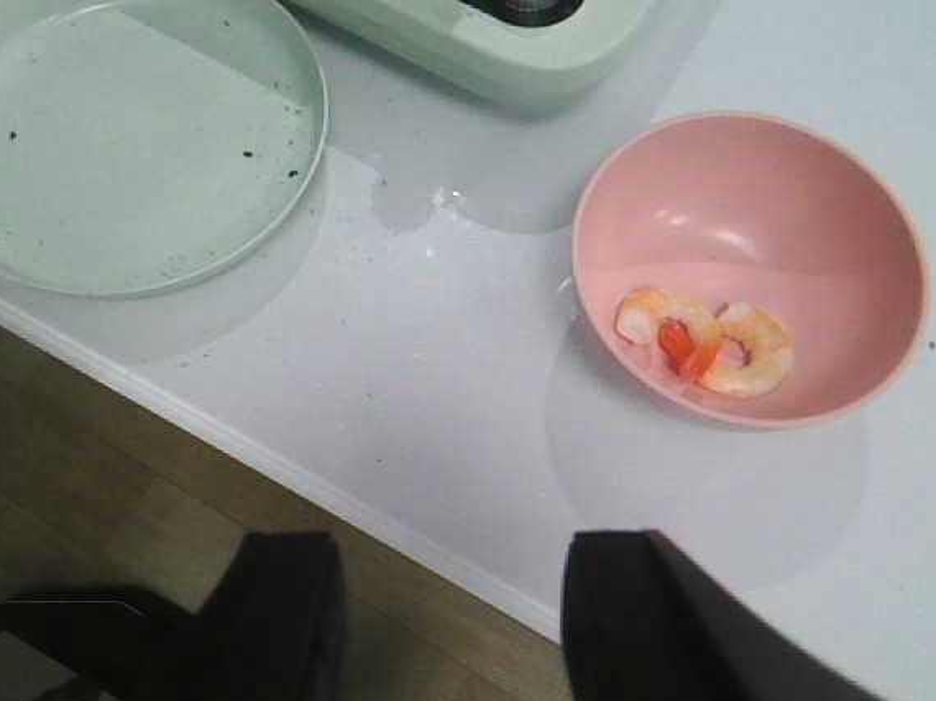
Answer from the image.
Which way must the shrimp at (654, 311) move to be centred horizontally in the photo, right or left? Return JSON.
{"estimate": "left"}
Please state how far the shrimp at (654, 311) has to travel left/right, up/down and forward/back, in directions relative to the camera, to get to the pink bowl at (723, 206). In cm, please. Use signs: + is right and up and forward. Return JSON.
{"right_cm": 3.4, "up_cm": 4.7, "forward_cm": 1.4}
